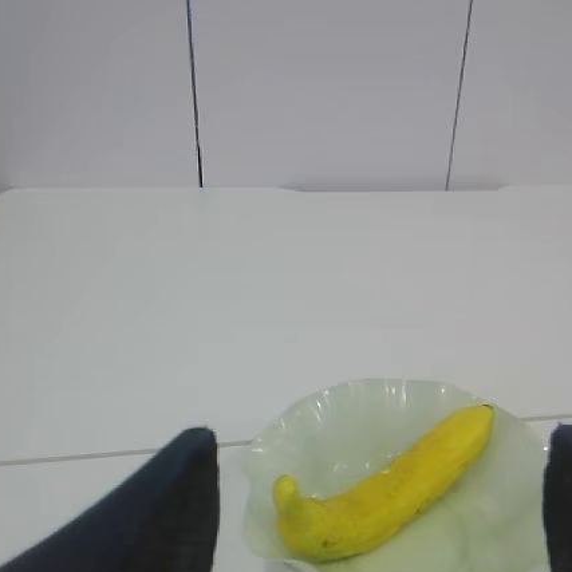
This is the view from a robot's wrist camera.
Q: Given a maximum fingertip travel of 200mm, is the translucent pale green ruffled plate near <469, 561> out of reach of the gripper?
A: Yes
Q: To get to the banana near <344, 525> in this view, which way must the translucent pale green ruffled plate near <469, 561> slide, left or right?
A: left
